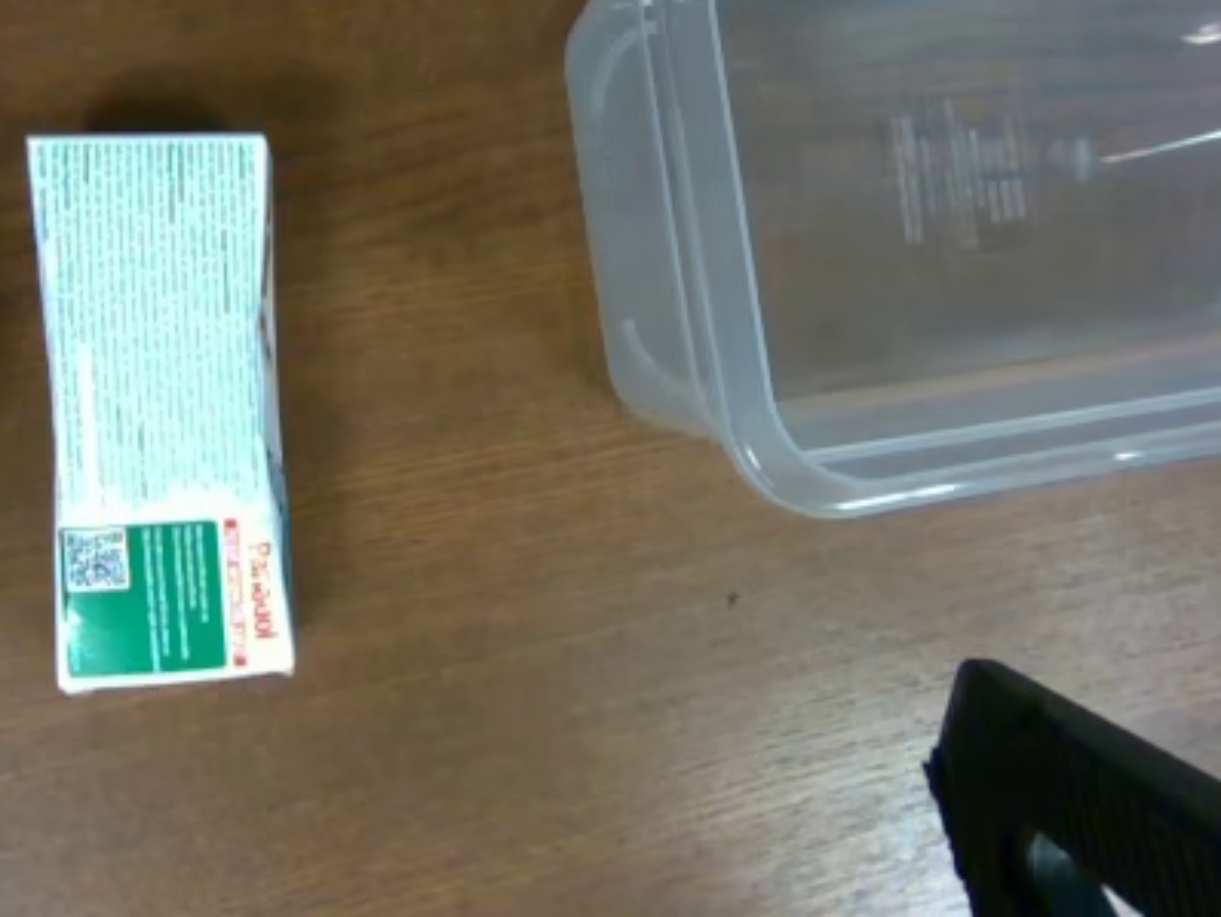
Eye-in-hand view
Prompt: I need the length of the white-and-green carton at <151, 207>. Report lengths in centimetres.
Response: 11.7 centimetres or so.

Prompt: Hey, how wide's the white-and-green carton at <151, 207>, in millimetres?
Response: Close to 46 millimetres.

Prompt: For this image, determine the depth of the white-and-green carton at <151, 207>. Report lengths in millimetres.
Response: 214 millimetres from the camera.

